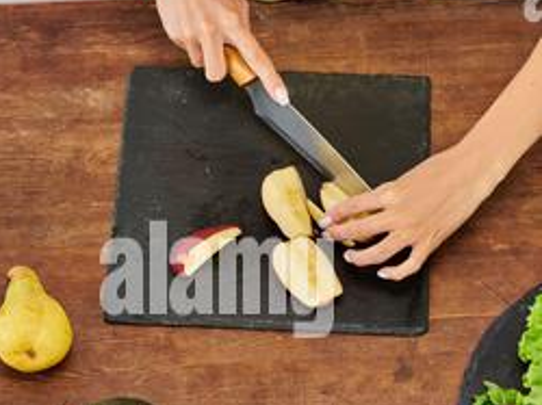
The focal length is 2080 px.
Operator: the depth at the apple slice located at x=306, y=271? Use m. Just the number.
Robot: 1.81
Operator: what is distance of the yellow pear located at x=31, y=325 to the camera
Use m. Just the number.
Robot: 1.77
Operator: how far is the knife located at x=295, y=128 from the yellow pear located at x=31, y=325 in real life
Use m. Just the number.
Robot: 0.32
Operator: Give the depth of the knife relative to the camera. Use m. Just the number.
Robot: 1.89
